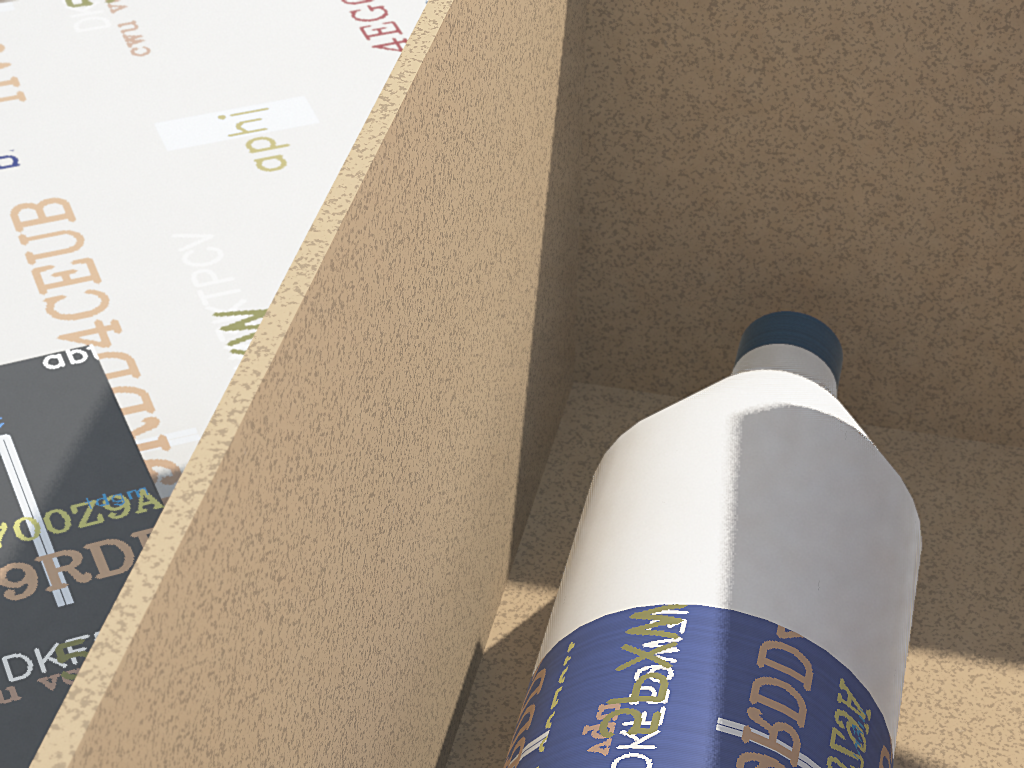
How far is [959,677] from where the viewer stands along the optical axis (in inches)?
25.12

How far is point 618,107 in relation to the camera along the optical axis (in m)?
0.674

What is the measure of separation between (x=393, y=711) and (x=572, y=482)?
0.587 ft

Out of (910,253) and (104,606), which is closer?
(104,606)

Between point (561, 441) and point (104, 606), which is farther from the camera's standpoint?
point (561, 441)

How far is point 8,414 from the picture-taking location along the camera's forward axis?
0.668m

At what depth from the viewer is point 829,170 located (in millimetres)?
671

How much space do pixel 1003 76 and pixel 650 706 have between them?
22.8 centimetres

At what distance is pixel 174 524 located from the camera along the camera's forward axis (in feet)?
1.173

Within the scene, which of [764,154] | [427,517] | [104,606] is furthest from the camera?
[764,154]

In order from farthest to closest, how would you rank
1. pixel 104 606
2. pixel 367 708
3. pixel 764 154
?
1. pixel 764 154
2. pixel 104 606
3. pixel 367 708

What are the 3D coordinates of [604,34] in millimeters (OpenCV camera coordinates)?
(26, -98, 660)

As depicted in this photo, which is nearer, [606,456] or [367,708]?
[367,708]

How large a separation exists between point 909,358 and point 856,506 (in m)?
0.141

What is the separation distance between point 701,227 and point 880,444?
0.290ft

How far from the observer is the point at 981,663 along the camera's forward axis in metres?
0.642

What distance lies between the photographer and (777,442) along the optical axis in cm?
57.8

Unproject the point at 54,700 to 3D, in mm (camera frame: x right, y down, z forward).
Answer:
(-113, 78, 580)

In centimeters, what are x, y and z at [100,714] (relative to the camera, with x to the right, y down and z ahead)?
(-5.7, 4.6, 32.9)

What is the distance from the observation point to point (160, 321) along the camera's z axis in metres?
0.766

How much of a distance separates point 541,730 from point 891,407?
23.4 centimetres

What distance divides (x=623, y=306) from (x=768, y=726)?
9.13 inches

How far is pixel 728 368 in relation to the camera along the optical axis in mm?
722
